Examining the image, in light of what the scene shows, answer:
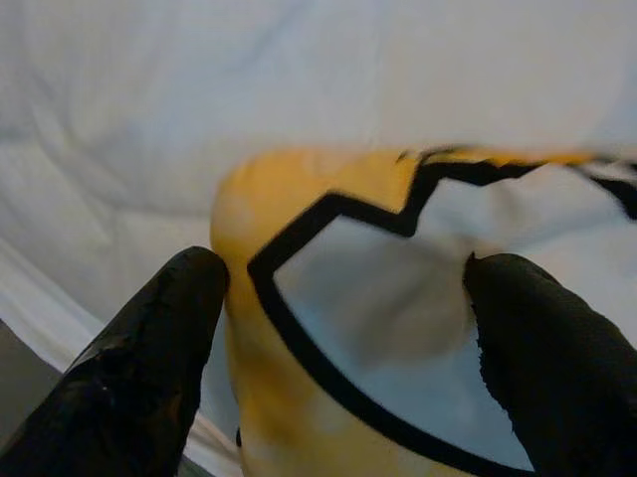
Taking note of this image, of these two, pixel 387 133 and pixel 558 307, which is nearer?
pixel 558 307

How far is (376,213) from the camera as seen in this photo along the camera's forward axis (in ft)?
0.33

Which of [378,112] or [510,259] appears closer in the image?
[510,259]

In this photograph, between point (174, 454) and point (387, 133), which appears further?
point (387, 133)

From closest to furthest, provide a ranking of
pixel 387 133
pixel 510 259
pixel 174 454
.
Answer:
pixel 174 454, pixel 510 259, pixel 387 133

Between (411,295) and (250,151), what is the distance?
0.216 ft

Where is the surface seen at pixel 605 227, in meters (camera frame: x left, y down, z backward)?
(-0.074, -0.002, -0.101)

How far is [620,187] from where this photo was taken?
9.9 centimetres

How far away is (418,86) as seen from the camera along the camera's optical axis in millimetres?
118

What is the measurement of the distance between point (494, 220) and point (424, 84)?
4.7 centimetres

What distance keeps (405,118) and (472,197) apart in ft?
0.11

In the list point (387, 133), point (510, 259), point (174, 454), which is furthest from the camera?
point (387, 133)

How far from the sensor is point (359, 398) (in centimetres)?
10.2

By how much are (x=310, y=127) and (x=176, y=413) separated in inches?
3.47

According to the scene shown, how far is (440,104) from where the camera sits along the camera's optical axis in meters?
0.12

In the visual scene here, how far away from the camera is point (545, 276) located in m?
0.08

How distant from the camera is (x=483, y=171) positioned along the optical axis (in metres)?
0.10

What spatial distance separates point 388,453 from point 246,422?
40 mm

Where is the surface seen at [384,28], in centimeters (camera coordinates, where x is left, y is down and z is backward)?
(-2.0, -6.3, -12.0)

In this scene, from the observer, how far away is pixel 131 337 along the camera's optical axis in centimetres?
6.2

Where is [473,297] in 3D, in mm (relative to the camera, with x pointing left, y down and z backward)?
(-37, 15, -94)

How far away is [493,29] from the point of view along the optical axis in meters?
0.11
